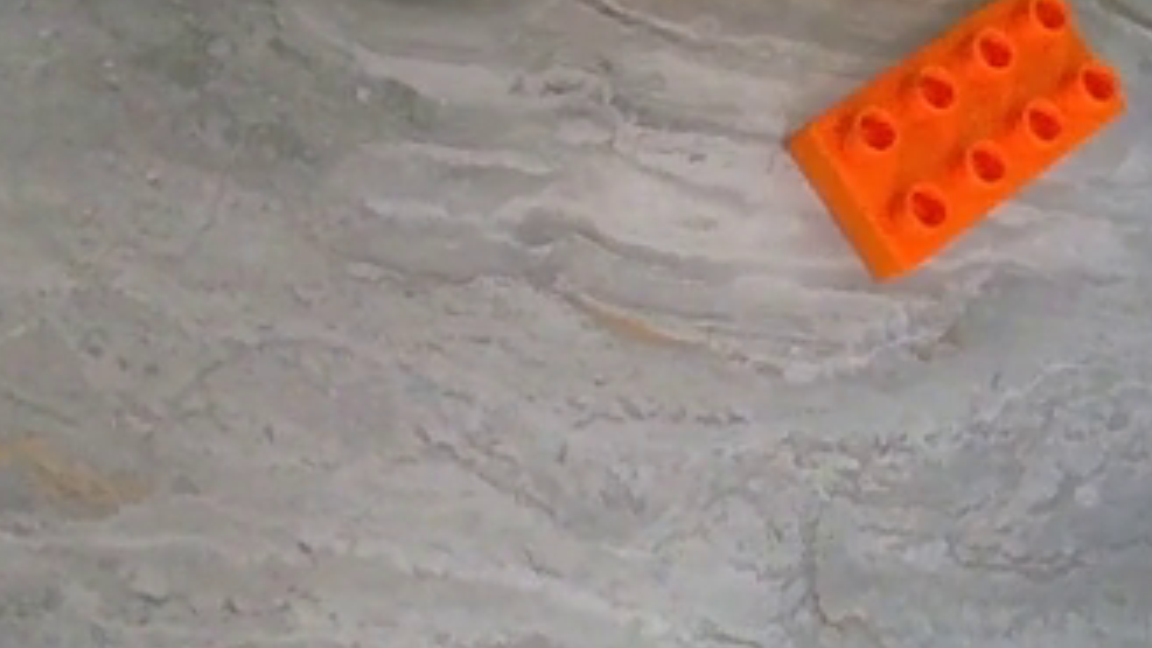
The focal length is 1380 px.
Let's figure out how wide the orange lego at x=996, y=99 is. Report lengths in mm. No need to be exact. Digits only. 30
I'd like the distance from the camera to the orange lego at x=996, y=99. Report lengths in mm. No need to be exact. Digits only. 253
